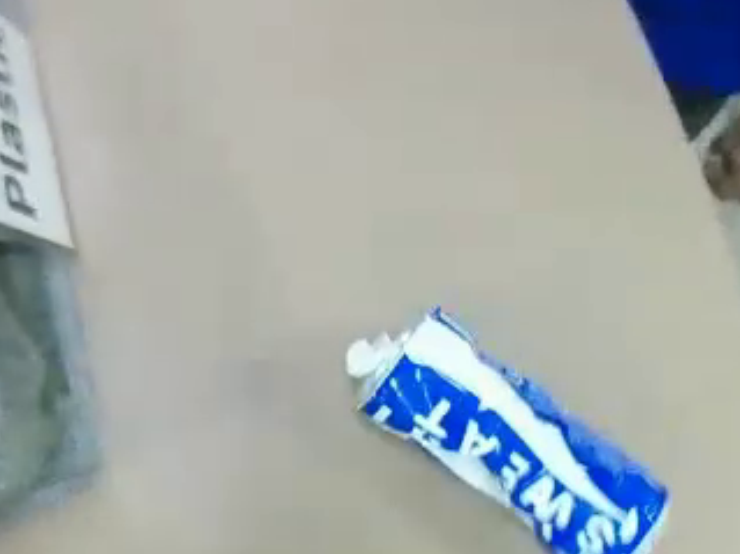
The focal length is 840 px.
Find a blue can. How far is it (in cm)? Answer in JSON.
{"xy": [513, 446], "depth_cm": 30.6}
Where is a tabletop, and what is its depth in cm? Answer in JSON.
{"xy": [360, 151], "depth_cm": 36.4}
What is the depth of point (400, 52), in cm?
37.5
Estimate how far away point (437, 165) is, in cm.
37.0
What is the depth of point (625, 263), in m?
0.379
